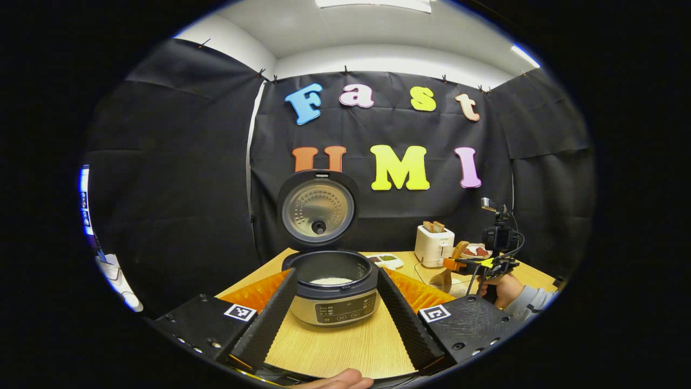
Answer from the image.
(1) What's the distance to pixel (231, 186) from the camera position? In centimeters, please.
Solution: 80.8 cm
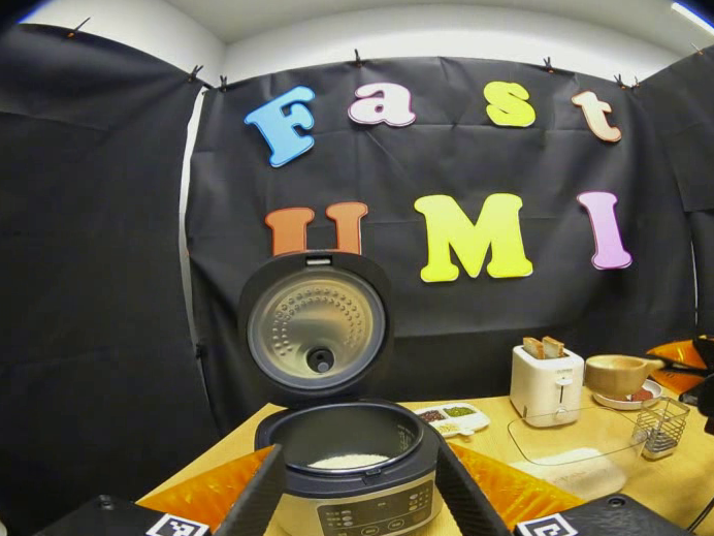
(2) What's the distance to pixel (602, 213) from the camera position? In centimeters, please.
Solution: 79.1 cm
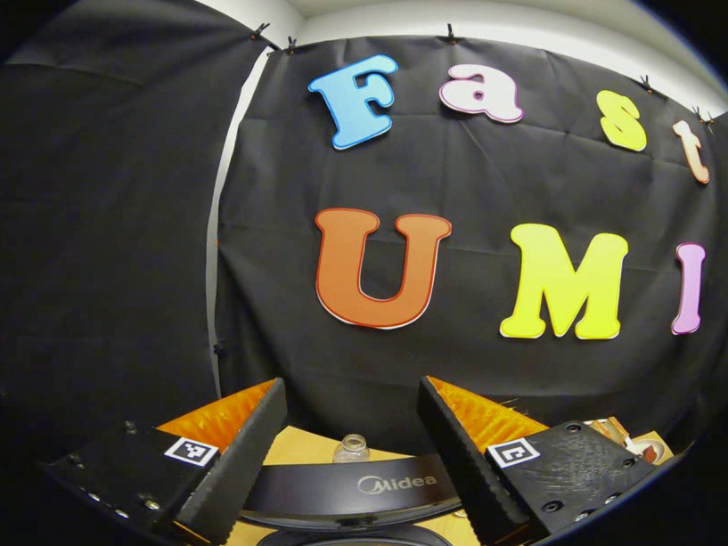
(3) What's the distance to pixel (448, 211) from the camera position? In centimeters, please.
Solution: 57.9 cm
